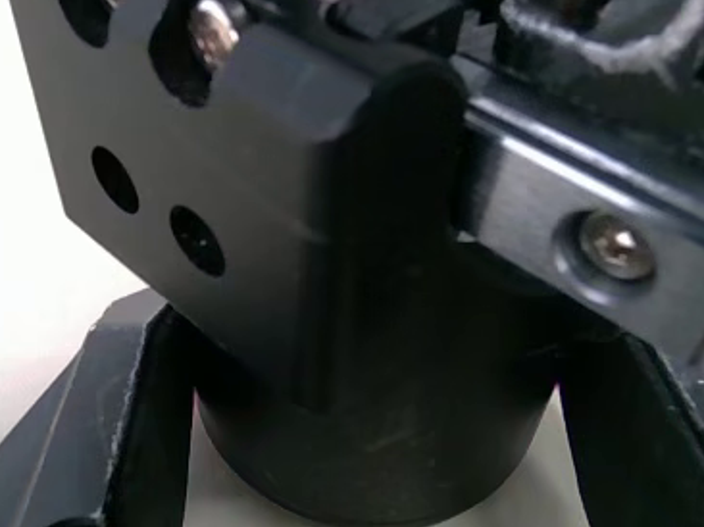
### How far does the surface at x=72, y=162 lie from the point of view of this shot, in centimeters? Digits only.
6.3

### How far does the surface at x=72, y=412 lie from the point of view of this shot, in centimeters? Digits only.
6.4

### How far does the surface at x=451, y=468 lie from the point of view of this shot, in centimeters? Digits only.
8.3

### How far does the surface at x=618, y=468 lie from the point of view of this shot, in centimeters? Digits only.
7.6

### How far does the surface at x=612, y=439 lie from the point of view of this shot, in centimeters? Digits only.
7.7

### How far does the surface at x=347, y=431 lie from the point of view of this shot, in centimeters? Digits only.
7.4

